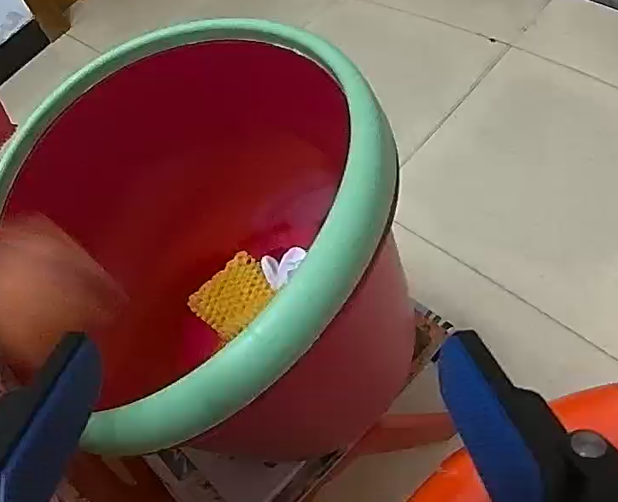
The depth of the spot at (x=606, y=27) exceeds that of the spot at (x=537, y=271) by 9.0 inches.
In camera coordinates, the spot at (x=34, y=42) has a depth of 64.5 inches.
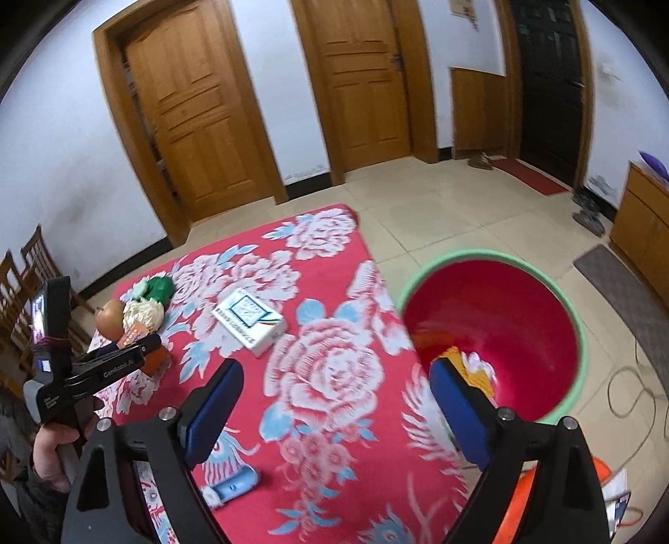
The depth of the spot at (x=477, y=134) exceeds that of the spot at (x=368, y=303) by 59.5 inches.
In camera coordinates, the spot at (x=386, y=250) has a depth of 47.6 inches.
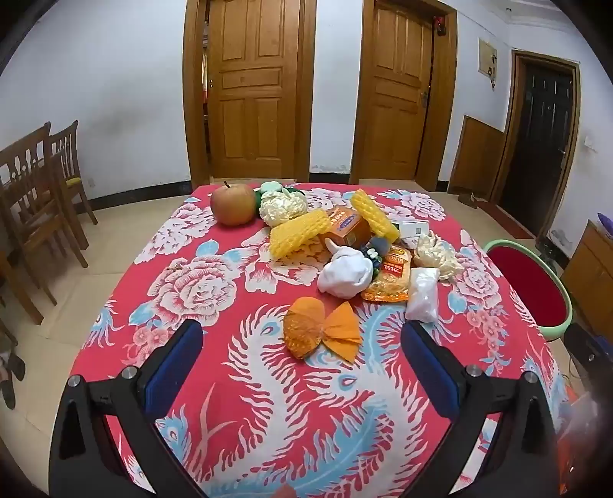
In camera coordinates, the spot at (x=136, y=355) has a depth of 6.4 inches.
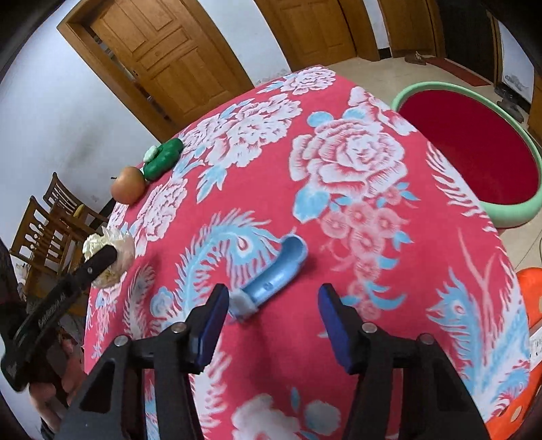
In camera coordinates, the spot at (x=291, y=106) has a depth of 10.2 inches.
